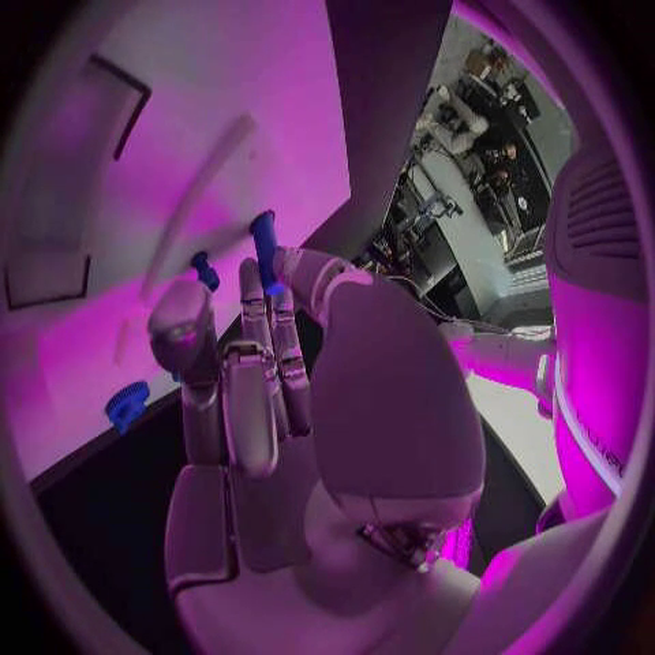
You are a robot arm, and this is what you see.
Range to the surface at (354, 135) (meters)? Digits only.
0.116
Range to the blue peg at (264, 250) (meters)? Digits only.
0.120
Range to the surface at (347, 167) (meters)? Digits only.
0.149
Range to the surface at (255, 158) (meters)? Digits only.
0.078
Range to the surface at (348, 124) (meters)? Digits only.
0.102
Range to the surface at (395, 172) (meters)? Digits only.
0.234
